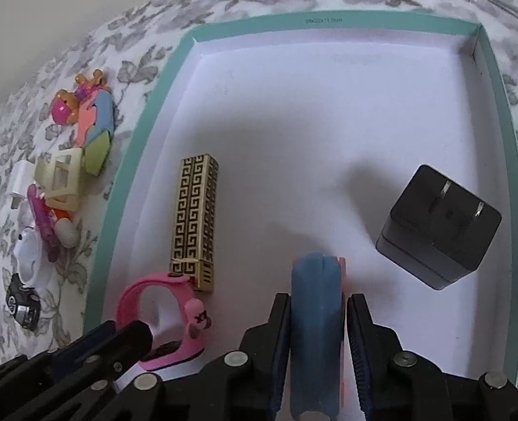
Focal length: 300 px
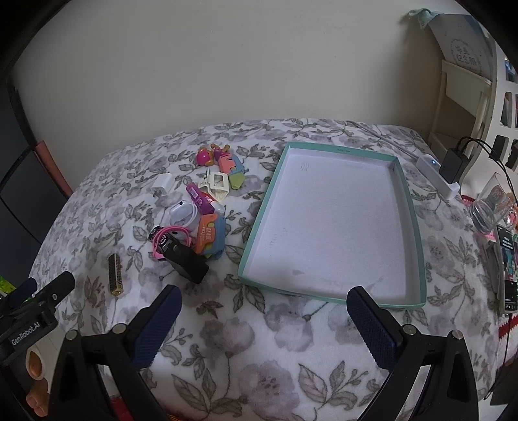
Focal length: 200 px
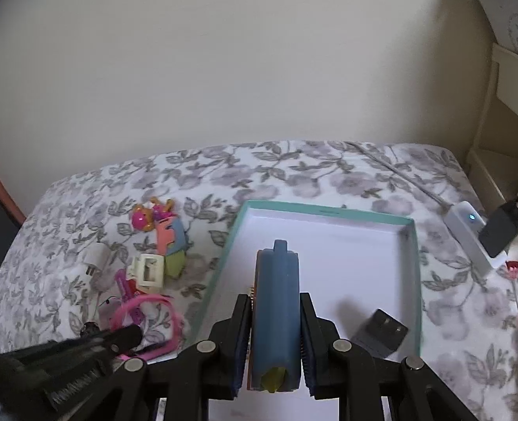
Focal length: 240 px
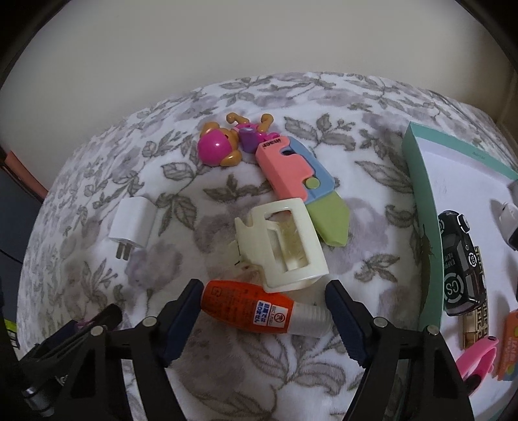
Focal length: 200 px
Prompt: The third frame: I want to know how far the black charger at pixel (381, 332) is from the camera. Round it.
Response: 0.17 m.

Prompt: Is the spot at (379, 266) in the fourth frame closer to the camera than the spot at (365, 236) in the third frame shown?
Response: Yes.

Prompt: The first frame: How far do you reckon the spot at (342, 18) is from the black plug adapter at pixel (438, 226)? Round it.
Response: 0.17 m.

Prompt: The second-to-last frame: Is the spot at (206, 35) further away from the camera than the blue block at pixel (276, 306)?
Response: Yes.

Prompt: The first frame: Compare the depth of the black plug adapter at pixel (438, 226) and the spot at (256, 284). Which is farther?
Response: The spot at (256, 284).

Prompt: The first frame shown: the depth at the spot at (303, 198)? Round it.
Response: 0.17 m.

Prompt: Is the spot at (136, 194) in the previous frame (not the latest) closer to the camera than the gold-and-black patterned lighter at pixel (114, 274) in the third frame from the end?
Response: No.

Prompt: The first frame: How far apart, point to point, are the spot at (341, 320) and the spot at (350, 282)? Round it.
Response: 0.04 m.

